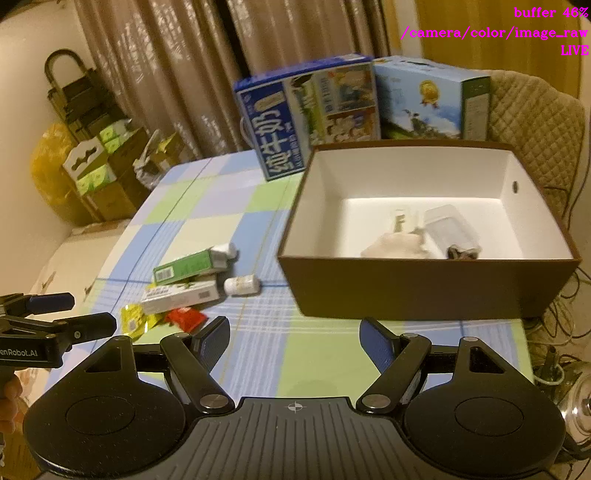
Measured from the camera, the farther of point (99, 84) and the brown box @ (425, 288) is point (99, 84).
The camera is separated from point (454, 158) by 0.381m.
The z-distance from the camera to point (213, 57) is 1.229m.
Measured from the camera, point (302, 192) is 0.367m away.
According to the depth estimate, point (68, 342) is 0.132m from the camera.
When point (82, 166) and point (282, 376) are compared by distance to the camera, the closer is point (282, 376).
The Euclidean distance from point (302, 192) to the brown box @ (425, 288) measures 0.201m.
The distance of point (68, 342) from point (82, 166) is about 1.635m.
